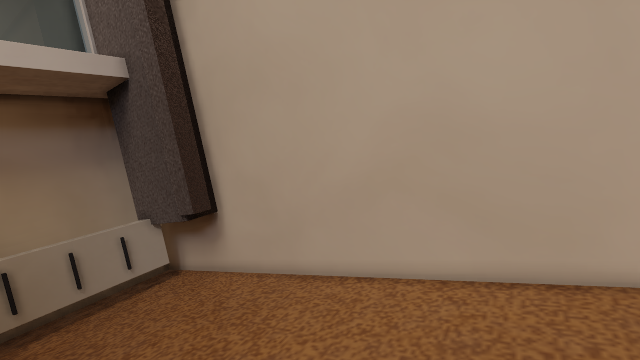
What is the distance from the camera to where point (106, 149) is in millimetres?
1093

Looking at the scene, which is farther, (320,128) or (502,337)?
(320,128)

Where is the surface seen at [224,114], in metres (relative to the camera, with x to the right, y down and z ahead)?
(-0.277, -0.190, 0.930)

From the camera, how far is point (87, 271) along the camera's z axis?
0.87 metres

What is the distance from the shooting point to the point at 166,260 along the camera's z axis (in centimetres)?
105.8

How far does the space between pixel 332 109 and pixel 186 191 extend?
46.8 cm

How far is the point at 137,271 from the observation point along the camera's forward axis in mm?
978

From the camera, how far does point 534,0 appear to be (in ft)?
1.70

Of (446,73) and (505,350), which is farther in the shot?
(446,73)

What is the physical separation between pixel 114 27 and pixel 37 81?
0.26 metres

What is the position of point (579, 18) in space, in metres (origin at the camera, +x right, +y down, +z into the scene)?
(0.401, -0.249, 0.494)

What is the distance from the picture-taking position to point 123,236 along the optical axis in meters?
0.96

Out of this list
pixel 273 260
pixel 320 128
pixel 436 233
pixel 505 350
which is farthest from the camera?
pixel 273 260

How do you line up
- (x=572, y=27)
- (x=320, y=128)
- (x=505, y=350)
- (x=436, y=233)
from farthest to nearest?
(x=320, y=128)
(x=436, y=233)
(x=572, y=27)
(x=505, y=350)

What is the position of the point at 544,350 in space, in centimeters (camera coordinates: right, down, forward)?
(29.3, 22.2, 41.8)

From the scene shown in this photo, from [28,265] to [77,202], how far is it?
274 mm

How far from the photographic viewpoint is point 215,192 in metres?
1.01

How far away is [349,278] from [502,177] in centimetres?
41.0

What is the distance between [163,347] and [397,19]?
79.6 cm

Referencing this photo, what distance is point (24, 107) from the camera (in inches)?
36.47

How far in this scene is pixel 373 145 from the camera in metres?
0.71

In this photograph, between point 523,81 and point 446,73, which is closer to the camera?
point 523,81

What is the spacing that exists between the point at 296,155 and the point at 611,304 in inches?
25.70
